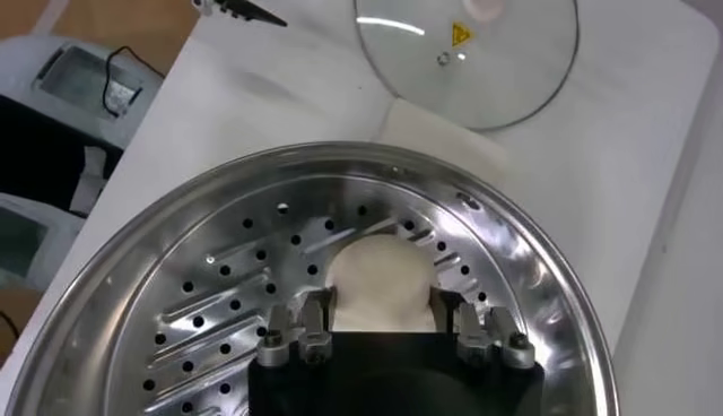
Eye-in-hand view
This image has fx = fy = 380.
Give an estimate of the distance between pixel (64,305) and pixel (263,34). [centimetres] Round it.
35 cm

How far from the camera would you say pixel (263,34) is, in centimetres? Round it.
42 cm

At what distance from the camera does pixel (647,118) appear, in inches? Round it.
20 in

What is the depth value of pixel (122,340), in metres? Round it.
0.22 m

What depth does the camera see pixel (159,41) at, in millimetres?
1070 mm

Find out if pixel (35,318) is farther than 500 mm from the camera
no

